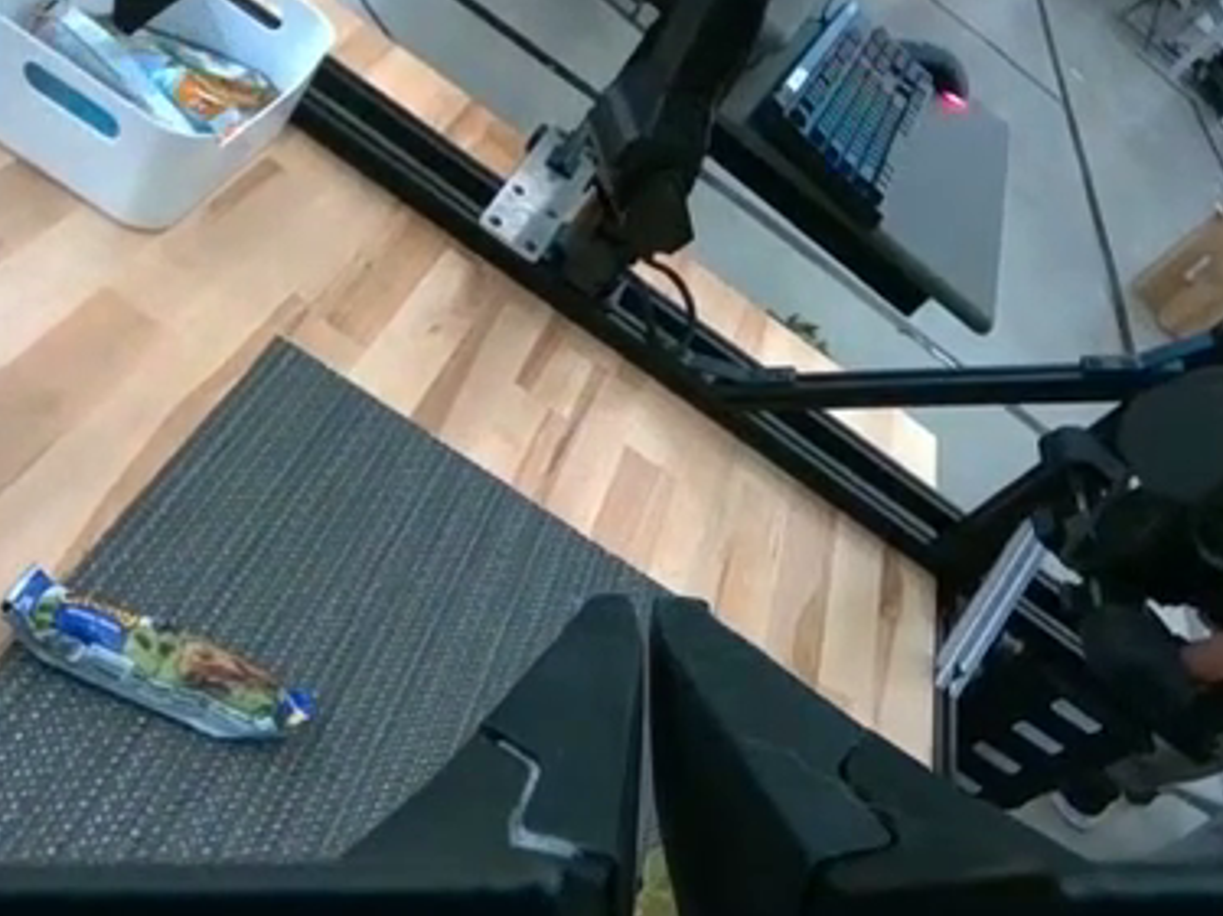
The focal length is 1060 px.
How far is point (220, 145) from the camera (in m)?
0.587
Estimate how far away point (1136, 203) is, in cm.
439.6
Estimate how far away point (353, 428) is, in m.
0.601
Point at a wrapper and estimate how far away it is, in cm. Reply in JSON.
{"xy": [158, 663], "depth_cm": 43.9}
